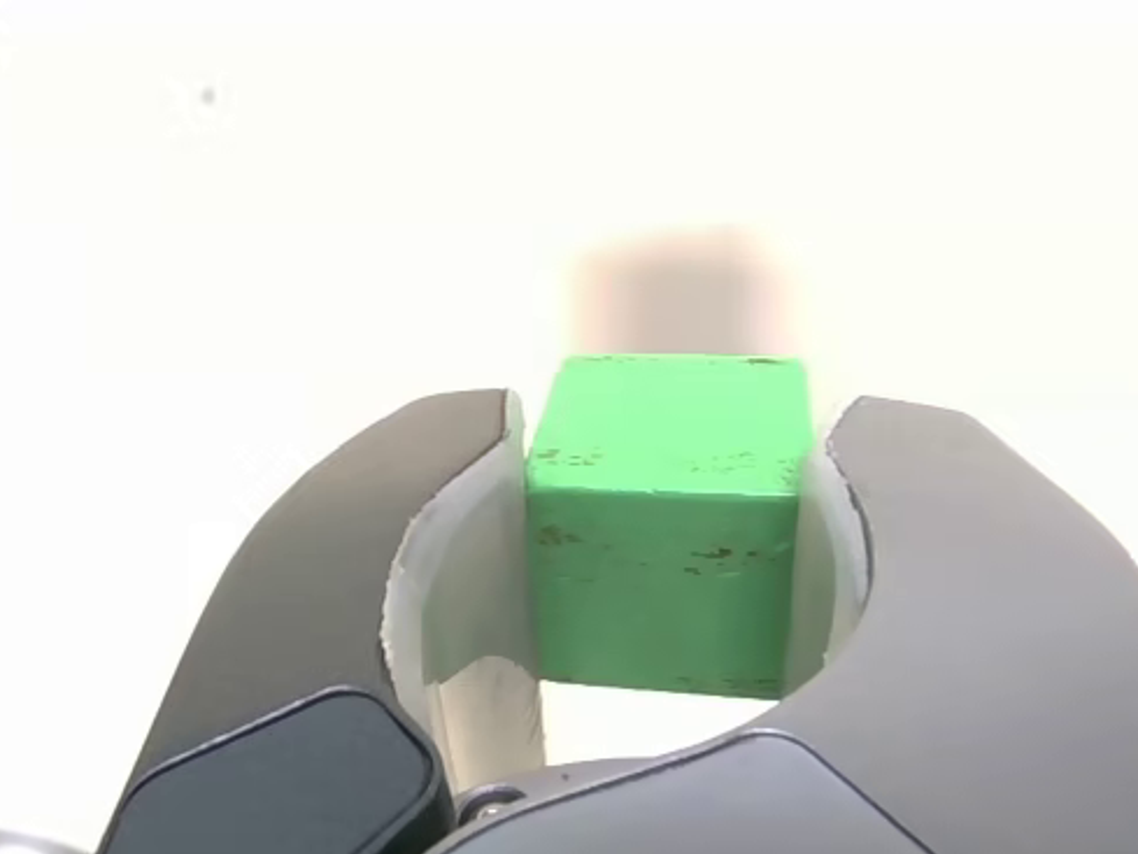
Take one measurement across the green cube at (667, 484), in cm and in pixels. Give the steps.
Physical size ~ 4.6 cm
Opposite edges: (651, 690), (678, 354)
Size in pixels = sqrt((678 - 651)**2 + (690 - 354)**2) = 337 px
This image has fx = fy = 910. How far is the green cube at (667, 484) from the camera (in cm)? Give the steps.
Depth = focal length * physical size / size in pixels = 910 * 4.6 / 337 = 12.4 cm
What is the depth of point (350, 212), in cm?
22.9
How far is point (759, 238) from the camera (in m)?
0.23
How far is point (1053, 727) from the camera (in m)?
0.06
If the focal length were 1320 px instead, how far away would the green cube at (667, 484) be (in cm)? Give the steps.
Depth = focal length * physical size / size in pixels = 1320 * 4.6 / 337 = 18.0 cm
